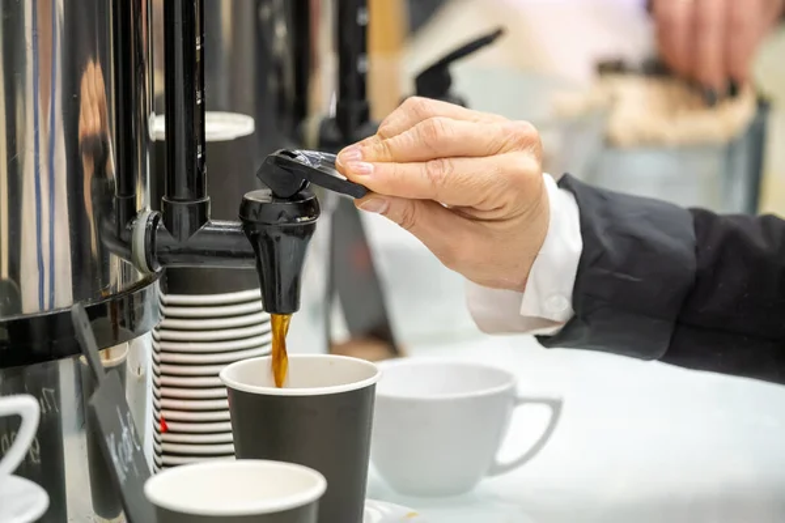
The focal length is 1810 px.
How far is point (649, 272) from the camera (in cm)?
114.7
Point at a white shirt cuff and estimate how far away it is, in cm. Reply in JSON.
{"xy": [540, 280], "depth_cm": 111.6}
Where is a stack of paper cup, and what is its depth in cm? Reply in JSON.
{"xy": [198, 371], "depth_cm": 95.3}
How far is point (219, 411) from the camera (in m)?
0.96
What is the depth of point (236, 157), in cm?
98.0
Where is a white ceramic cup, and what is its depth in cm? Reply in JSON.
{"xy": [446, 425], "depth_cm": 103.2}
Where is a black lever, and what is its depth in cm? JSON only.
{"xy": [304, 174], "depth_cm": 84.6}
